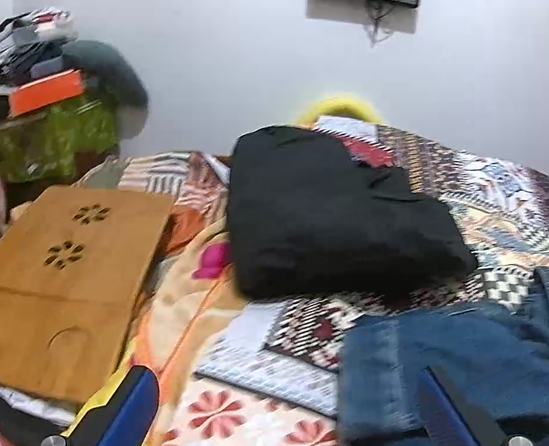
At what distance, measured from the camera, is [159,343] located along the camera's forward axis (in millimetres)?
333

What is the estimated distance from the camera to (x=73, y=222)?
2.041 feet

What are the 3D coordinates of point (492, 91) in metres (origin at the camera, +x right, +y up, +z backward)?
(0.854, 0.563, -1.201)

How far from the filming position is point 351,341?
271 millimetres

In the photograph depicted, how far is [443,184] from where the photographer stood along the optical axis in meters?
0.61

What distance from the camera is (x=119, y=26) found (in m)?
1.29

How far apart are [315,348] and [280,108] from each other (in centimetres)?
125.4

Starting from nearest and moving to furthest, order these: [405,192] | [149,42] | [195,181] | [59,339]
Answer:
[59,339] < [405,192] < [195,181] < [149,42]

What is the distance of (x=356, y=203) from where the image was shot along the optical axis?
379 mm

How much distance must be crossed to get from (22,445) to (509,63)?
5.692ft

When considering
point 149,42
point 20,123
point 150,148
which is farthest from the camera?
point 150,148

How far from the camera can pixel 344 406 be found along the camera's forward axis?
0.22 meters

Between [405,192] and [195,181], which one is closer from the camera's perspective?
[405,192]

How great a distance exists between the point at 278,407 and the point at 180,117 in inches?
56.87

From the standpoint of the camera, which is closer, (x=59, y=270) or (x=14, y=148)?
(x=59, y=270)

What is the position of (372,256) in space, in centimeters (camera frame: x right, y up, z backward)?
(9.1, -3.1, -33.0)

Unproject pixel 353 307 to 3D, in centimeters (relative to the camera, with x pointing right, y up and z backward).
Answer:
(8.2, -8.7, -36.2)

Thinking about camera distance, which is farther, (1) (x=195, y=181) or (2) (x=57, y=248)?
(1) (x=195, y=181)

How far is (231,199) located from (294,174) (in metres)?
0.08

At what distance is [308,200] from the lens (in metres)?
0.38

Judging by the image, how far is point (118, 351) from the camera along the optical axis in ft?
1.33

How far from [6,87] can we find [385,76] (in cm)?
143.7

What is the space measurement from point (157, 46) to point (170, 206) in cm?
97.6
